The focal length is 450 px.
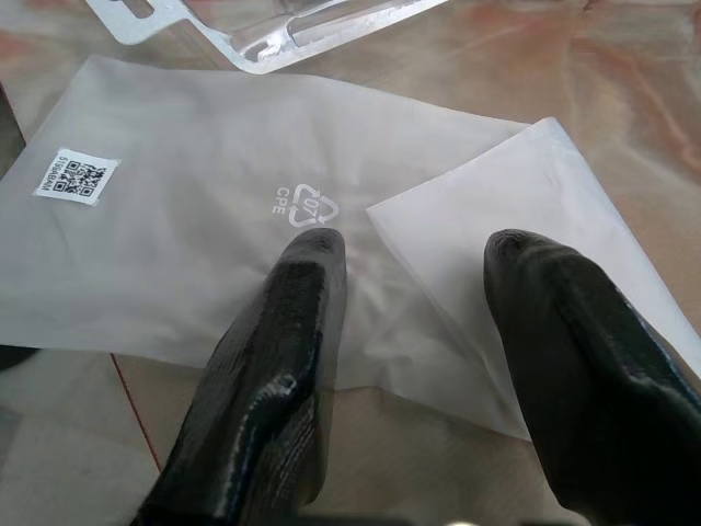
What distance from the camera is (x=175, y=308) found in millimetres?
100

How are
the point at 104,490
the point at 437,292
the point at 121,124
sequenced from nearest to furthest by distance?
the point at 104,490 < the point at 437,292 < the point at 121,124

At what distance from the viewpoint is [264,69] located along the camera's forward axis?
13.2cm

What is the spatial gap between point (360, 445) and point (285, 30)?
0.125 metres

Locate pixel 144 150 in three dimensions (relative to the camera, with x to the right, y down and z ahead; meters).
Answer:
(-0.056, -0.029, 0.120)

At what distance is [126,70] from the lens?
0.132m

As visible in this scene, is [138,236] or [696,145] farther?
[696,145]

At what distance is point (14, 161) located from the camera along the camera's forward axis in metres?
0.115

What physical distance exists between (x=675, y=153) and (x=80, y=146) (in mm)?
166

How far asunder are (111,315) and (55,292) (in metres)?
0.014

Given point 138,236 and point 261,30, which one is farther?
point 261,30

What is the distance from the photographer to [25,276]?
0.320ft

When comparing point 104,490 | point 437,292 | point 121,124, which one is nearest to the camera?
point 104,490

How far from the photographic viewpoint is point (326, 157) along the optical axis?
0.118 metres

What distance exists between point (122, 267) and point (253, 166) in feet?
0.133

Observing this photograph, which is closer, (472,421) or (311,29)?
(472,421)

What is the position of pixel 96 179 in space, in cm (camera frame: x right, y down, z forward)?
(-6.5, -2.0, 11.4)

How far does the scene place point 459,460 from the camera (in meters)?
0.088

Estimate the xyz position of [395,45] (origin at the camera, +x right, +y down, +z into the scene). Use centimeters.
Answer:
(1.5, -7.0, 14.5)

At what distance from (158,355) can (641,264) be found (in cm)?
11.5

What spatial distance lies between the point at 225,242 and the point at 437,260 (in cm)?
5.2

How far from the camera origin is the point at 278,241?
110mm

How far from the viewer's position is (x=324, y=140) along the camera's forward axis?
0.395 ft
